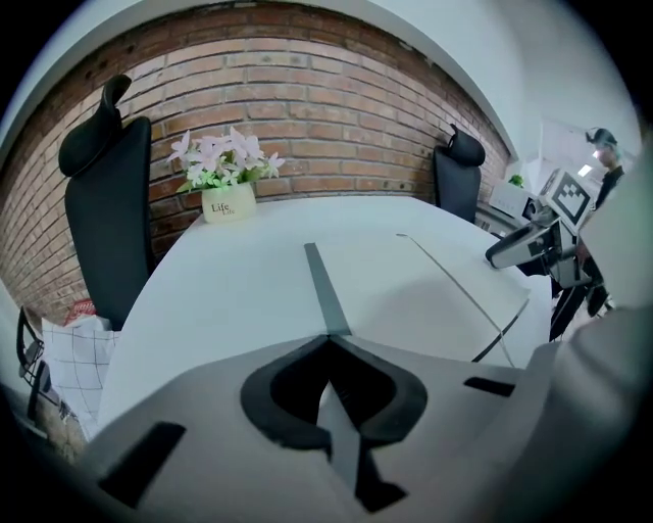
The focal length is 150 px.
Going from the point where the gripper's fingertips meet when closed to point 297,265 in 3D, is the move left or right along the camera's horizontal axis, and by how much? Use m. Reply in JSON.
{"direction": "left", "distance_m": 0.044}

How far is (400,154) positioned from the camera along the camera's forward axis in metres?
0.56

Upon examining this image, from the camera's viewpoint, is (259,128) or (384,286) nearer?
(384,286)

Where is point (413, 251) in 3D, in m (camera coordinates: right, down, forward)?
(0.136, -0.014, 0.221)

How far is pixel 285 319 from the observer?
12.5 centimetres

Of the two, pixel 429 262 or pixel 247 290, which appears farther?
pixel 429 262

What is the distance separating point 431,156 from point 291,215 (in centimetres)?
80.9

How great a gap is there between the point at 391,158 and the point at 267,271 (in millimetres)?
681

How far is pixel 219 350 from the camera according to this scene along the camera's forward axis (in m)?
0.10

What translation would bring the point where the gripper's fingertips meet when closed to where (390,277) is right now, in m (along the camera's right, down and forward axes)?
(0.067, -0.034, 0.062)

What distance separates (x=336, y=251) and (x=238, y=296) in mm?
135

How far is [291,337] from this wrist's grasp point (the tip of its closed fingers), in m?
0.04

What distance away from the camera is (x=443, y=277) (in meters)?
0.17

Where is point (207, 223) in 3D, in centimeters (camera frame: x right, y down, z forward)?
(-28.0, -8.8, 30.3)

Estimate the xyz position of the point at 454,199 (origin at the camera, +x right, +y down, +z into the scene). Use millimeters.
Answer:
(627, -300, 598)

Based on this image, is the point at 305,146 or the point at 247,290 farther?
the point at 305,146

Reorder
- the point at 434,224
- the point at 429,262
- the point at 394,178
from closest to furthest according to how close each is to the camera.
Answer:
1. the point at 429,262
2. the point at 434,224
3. the point at 394,178

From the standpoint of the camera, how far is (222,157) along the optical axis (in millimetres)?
210

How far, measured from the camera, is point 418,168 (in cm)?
63.2

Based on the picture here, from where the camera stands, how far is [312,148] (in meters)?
0.44

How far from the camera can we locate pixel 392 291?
15.3 centimetres

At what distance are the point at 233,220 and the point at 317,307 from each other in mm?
294

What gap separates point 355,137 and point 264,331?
2.075ft

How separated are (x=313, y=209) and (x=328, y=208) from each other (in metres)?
0.04

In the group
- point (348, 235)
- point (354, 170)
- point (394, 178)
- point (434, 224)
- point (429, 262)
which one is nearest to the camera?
point (429, 262)

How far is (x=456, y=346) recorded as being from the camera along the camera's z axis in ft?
0.32
